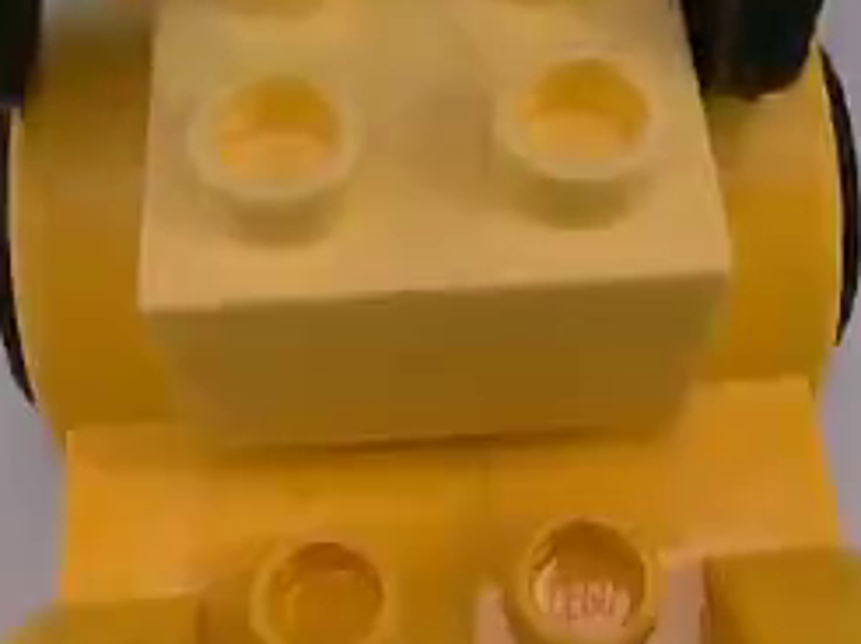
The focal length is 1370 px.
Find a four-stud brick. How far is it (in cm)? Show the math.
Position in the image: (428, 323)
Edge pixels: (144, 152), (706, 123)
Size in the image = √((706 - 144)² + (152 - 123)²) = 563 px
True size ≈ 3.2 cm
Distance from the camera = focal length × true size / size in the image = 1370 × 3.2 / 563 = 7.8 cm
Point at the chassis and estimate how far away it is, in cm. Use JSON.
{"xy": [124, 509], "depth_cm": 9.1}
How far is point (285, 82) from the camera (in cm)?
7.6
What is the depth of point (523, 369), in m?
0.082
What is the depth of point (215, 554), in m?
0.089
